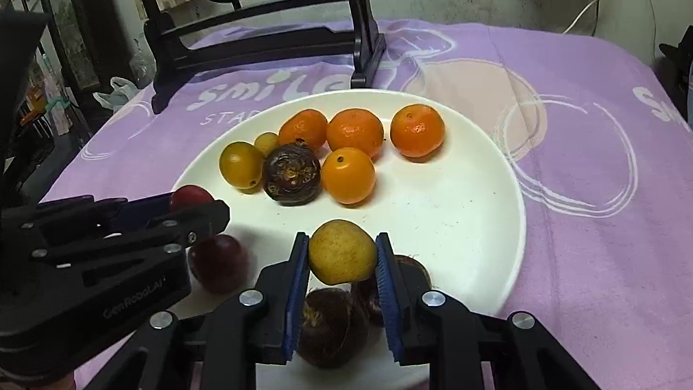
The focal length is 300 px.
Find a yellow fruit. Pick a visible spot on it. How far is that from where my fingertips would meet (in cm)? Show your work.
Where the fingertips would meet: pixel (345, 248), depth ≈ 12.9 cm
Yellow fruit: pixel (341, 251), depth ≈ 10.2 cm
Forward = object depth − fingertip depth = 10.2 − 12.9 = -2.7 cm
Right of the fingertips ≈ -0.2 cm
Down from the fingertips ≈ -0.7 cm
Distance = √(forward² + right² + down²) = √((-2.7)² + (-0.2)² + (-0.7)²) = 2.8 cm
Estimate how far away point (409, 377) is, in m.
0.10
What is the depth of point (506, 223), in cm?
15.8
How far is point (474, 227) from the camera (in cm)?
18.0
